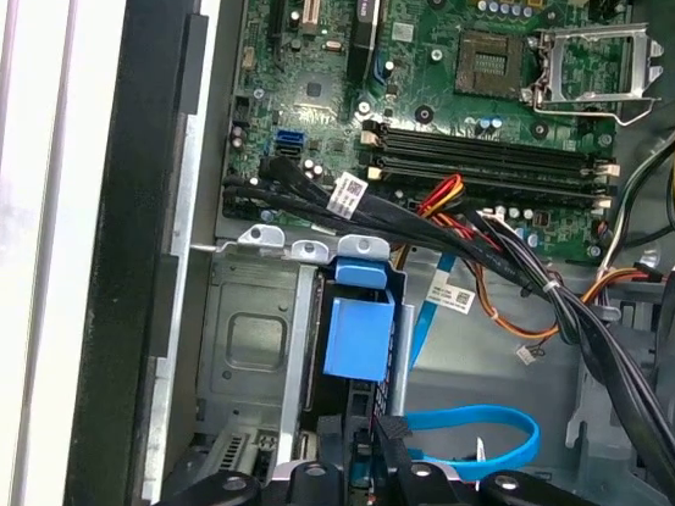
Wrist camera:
What distance is there between the cage at (250, 345) and the spot at pixel (294, 103) in millimeters?
158 mm
Tell me how far into the scene the spot at pixel (379, 59) sits, measured from the camera. Answer in millimeters.
307 mm
Report the depth value at the cage at (250, 345). Answer in millimeters.
314 mm
Find the distance between the spot at pixel (294, 103) and the camera. Answer in millimeters.
305 mm
